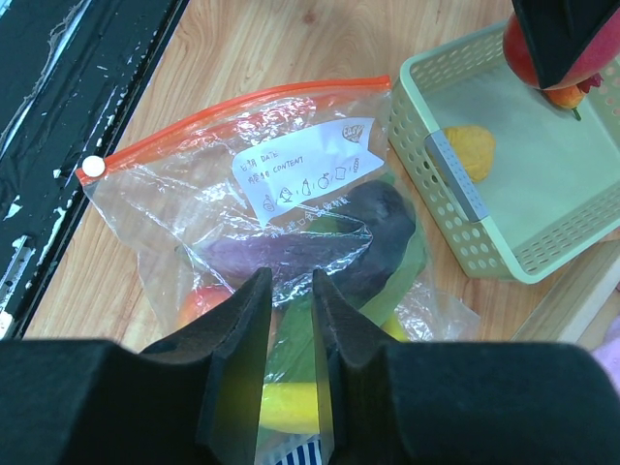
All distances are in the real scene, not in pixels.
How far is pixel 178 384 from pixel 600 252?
468mm

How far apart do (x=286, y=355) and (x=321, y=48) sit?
30.6cm

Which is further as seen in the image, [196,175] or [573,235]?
[573,235]

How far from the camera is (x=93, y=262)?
306 millimetres

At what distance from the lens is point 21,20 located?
0.33 m

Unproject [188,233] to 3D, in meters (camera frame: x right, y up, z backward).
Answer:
(-0.093, -0.003, -0.294)

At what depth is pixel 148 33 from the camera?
0.35 metres

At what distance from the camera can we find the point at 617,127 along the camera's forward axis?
439 mm

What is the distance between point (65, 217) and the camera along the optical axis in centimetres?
30.8

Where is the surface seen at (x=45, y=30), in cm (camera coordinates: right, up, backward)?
(-23.2, 17.7, -33.0)

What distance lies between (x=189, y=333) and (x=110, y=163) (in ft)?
0.80

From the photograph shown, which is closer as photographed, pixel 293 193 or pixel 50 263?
pixel 293 193

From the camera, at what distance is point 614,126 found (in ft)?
1.45

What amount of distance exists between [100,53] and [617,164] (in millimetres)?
576

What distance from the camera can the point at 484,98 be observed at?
0.42 meters

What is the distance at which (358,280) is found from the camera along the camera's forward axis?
0.27 meters

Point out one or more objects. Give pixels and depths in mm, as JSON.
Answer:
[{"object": "banana", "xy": [286, 408], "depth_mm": 245}, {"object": "tabletop", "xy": [292, 40], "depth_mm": 386}, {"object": "eggplant", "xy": [373, 228], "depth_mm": 274}]

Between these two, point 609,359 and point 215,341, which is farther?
point 609,359
